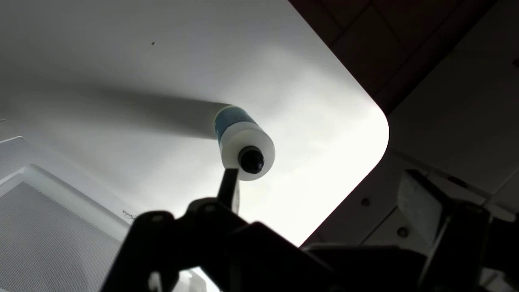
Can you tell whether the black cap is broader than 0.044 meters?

No

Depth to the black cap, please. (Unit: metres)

0.310 meters

